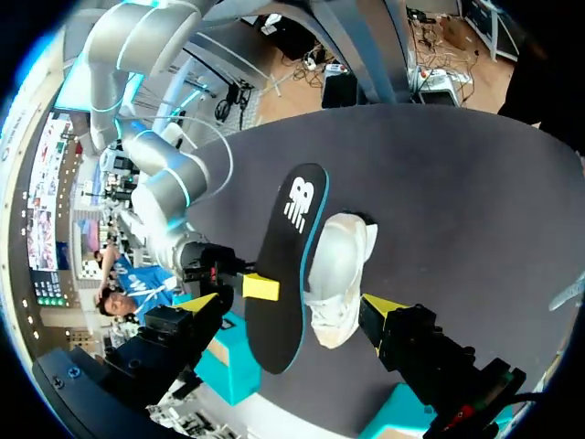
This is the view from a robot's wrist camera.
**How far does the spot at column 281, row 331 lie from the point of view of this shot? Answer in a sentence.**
From where the picture was taken, the spot at column 281, row 331 is about 0.195 m away.

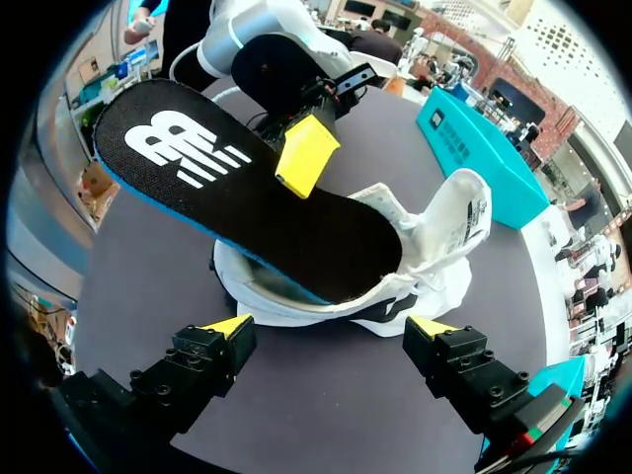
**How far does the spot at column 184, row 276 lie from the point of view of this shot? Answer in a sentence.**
From where the picture was taken, the spot at column 184, row 276 is about 0.191 m away.

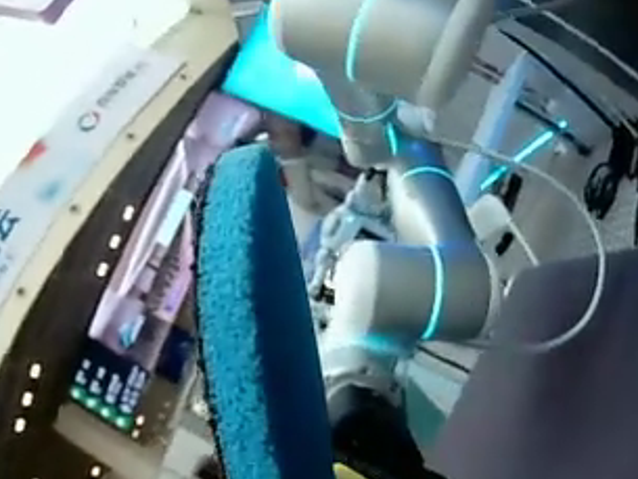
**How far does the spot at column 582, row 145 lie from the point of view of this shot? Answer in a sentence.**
From where the picture was taken, the spot at column 582, row 145 is about 2.741 m away.

